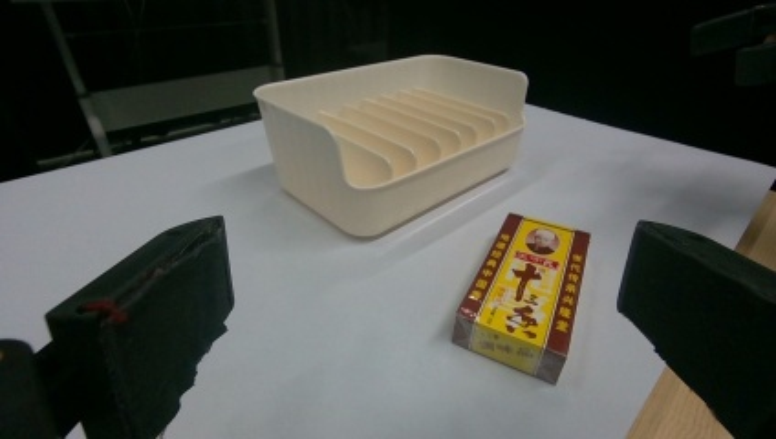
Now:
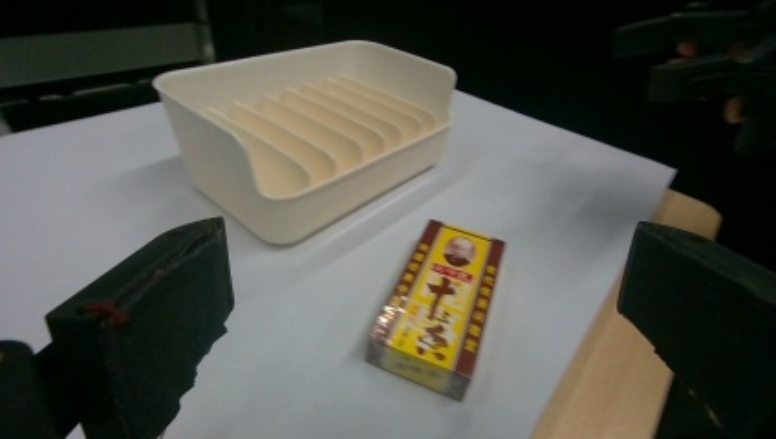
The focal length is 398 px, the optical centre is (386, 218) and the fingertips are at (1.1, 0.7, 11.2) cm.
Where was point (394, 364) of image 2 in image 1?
[482, 344]
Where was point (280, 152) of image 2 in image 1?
[365, 148]
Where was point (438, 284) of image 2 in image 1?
[522, 270]
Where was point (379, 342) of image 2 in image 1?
[467, 320]
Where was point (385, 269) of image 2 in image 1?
[467, 259]
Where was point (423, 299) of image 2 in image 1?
[509, 282]
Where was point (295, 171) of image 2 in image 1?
[379, 164]
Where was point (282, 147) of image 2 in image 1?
[365, 146]
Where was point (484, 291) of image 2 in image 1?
[571, 277]
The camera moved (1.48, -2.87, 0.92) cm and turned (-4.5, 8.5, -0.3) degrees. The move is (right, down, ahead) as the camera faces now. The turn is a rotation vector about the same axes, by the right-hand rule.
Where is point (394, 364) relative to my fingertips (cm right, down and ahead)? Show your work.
In image 1: (482, 344)
Lens distortion: small
Corrected for the turn = (482, 344) rotated by (4.5, -8.5, 0.3) degrees = (419, 308)
Shift in y = 308 - 364 = -56 px
Pixels from centre = 308 - 218 = 90 px
Depth = (focal length × move down - pixels from centre × move ahead) / shift = (398 × (-2.87) - 90 × 0.92) / (-56) = (-1142.26 - 82.8) / (-56) = -1225.06 / (-56) = 21.9 cm
Right of the camera = (x - centre x) × depth / focal length = (394 - 386) × 21.9 / 398 = 0.4 cm
Down from the camera = (y - centre y) × depth / focal length = (364 - 218) × 21.9 / 398 = 8.0 cm
From the fingertips = (right, down, depth) - fingertips = (0.4, 8.0, 21.9) - (1.1, 0.7, 11.2) = (-0.7, 7.3, 10.7) cm
Is that point where the fingertips would close? no
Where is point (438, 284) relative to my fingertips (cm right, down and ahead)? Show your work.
In image 1: (522, 270)
Lens distortion: small
Corrected for the turn = (522, 270) rotated by (4.5, -8.5, 0.3) degrees = (458, 238)
Shift in y = 238 - 284 = -46 px
Pixels from centre = 238 - 218 = 20 px
Depth = (focal length × move down - pixels from centre × move ahead) / shift = (398 × (-2.87) - 20 × 0.92) / (-46) = (-1142.26 - 18.4) / (-46) = -1160.66 / (-46) = 25.2 cm
Right of the camera = (x - centre x) × depth / focal length = (438 - 386) × 25.2 / 398 = 3.3 cm
Down from the camera = (y - centre y) × depth / focal length = (284 - 218) × 25.2 / 398 = 4.2 cm
From the fingertips = (right, down, depth) - fingertips = (3.3, 4.2, 25.2) - (1.1, 0.7, 11.2) = (2.2, 3.5, 14.0) cm
Is that point where the fingertips would close? no
